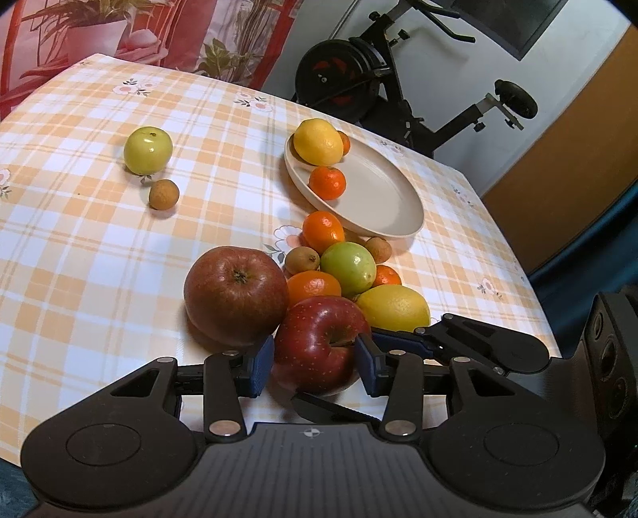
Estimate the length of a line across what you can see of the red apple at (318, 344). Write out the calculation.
Actual size ≈ 5.7 cm
Edges: (300, 390), (338, 296)
Size in the image = √((338 - 300)² + (390 - 296)²) = 101 px
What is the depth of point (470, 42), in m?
0.932
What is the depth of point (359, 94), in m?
1.204
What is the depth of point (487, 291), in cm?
38.7
